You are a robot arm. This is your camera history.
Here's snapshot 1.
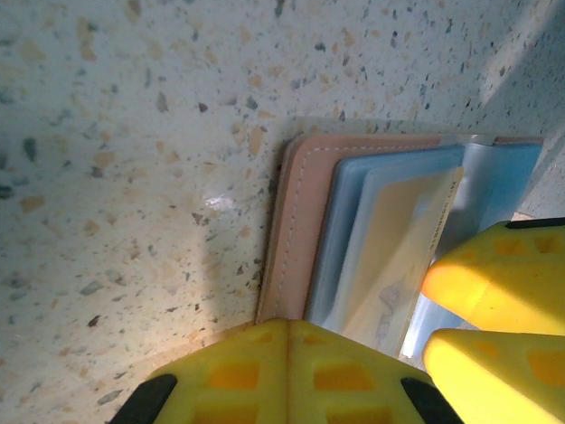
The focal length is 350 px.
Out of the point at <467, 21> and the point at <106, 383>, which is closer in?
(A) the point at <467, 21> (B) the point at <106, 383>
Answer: (B)
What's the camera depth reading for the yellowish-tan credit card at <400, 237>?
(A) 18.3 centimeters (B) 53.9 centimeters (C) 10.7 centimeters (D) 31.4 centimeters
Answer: (C)
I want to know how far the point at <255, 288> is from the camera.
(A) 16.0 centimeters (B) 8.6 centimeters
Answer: (B)
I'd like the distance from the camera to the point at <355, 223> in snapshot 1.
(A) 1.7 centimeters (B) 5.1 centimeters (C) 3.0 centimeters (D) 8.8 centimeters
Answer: (D)
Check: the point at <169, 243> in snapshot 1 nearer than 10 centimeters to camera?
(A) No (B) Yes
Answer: (B)
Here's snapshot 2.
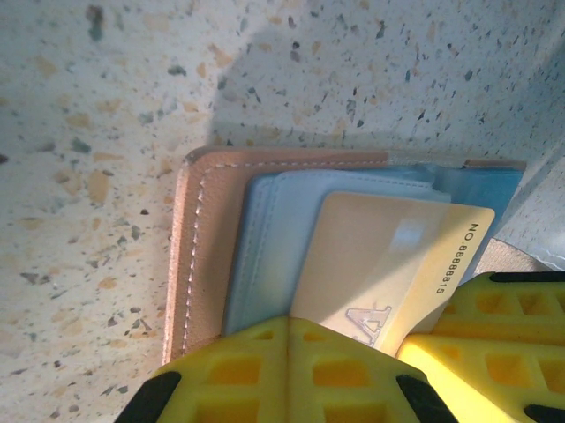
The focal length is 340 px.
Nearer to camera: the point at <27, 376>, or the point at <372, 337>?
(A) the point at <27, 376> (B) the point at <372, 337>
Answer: (A)
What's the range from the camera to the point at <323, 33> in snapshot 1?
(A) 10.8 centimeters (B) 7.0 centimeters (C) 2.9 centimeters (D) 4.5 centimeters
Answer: (B)
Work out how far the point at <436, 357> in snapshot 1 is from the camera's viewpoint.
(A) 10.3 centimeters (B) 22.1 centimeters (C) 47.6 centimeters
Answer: (A)
